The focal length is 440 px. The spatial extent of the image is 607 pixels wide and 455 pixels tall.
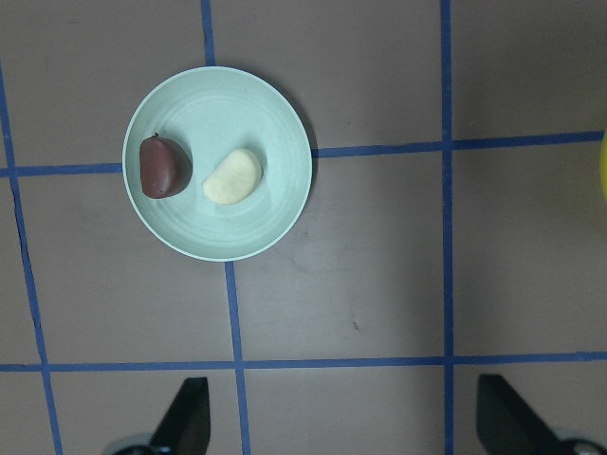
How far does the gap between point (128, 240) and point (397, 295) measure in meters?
0.313

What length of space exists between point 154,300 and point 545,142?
463 millimetres

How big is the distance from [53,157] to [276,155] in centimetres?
25.5

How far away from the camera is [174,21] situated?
0.460 metres

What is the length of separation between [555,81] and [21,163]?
0.584 meters

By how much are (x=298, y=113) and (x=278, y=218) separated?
0.114m

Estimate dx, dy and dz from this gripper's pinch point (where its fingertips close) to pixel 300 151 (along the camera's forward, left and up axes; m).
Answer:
(0.295, 0.020, 0.137)

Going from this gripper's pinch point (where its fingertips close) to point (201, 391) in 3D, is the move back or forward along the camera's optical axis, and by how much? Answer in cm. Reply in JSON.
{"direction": "back", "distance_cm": 2.4}

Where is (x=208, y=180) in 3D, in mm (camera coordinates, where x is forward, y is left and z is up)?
(443, 101, 47)

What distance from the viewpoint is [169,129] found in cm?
47.5

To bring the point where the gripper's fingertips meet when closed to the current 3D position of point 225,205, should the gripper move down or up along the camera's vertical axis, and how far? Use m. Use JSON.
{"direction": "up", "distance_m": 0.080}

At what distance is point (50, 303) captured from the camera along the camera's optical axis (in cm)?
52.5

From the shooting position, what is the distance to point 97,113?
0.483 meters

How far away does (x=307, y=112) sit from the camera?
0.465 meters

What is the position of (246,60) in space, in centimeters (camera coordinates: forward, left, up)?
(46.1, 6.5, 17.5)

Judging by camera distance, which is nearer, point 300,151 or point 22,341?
point 300,151

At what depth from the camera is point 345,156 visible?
0.469m

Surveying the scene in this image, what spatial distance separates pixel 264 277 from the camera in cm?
49.9

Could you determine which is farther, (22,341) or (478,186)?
(22,341)

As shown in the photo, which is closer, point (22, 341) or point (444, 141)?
point (444, 141)

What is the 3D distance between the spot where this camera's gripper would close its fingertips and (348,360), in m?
0.362

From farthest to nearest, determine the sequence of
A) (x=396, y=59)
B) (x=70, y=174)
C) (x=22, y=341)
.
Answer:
(x=22, y=341), (x=70, y=174), (x=396, y=59)

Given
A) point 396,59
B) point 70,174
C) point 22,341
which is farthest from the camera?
point 22,341

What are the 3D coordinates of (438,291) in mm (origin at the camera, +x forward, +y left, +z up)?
(485, -145, -72)

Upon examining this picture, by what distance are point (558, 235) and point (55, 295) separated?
1.885 ft

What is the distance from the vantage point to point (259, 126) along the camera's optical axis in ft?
1.535

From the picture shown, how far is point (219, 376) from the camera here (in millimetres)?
524
